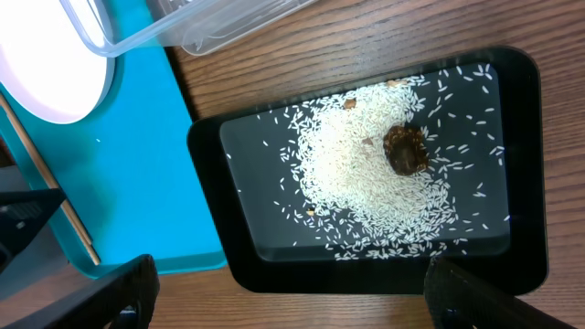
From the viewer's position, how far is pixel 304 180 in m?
0.29

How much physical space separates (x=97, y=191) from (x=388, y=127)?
0.38 meters

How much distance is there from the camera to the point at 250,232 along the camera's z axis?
0.34m

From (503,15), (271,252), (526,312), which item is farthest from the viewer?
(271,252)

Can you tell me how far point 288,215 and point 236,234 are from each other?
61 millimetres

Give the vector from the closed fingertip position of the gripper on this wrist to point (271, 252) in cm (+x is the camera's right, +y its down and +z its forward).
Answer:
(-2.1, 6.6, 24.1)

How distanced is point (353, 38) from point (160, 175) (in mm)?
261

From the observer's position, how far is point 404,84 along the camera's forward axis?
9.39 inches

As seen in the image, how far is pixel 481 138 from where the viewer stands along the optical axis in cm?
23.4

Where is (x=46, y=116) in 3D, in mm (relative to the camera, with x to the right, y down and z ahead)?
(-293, -56, 353)

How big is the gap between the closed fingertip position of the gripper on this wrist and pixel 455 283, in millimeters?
47

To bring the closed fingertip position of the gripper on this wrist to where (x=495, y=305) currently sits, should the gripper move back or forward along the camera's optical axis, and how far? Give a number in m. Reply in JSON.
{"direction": "back", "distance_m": 0.031}

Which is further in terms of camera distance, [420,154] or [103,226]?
[103,226]

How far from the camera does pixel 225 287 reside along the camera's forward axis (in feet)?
1.25

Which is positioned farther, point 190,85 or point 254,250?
point 254,250

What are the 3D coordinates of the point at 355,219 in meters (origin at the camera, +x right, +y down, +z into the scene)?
(0.064, 0.055, 0.290)

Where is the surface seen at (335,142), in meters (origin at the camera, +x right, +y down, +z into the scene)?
(0.042, -0.019, 0.270)

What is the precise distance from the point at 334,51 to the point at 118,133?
0.27 metres

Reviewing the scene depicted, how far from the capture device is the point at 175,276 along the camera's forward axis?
15.86 inches

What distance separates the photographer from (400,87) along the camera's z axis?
0.788 ft

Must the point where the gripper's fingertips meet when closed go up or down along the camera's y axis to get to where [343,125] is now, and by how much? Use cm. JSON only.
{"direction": "up", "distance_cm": 6.8}

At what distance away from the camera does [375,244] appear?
29.1 cm

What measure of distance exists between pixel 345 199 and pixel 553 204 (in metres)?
0.17

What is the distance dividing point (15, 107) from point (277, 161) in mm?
378

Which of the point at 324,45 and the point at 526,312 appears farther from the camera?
the point at 324,45

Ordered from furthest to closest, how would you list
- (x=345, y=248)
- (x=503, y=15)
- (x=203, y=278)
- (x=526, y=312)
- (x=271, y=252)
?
(x=203, y=278) > (x=271, y=252) > (x=345, y=248) > (x=503, y=15) > (x=526, y=312)

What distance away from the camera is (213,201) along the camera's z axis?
0.29 meters
